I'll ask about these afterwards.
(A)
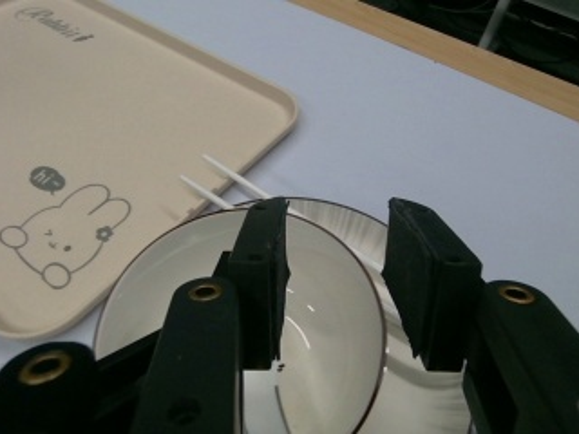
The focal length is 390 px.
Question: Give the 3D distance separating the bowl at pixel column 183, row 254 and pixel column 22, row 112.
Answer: 24.9 cm

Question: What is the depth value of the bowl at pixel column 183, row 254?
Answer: 18.9 cm

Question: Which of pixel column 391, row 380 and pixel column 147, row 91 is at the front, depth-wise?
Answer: pixel column 391, row 380

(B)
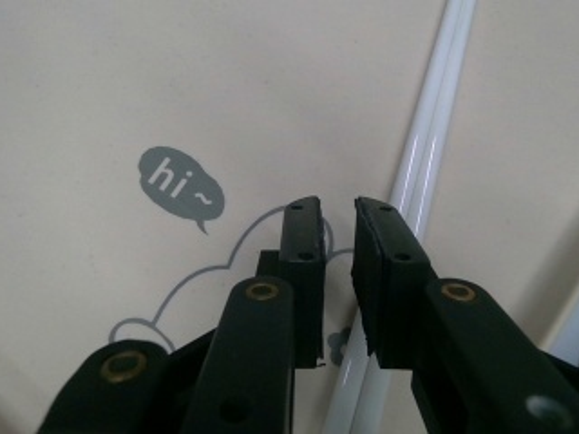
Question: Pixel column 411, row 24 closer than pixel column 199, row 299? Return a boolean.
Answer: false

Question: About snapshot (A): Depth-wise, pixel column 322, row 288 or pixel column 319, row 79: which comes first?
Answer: pixel column 322, row 288

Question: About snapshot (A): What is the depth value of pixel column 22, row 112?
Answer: 33.5 cm

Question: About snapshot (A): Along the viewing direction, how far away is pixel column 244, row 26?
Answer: 41.9 cm

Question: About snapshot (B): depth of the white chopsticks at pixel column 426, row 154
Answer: 13.1 cm

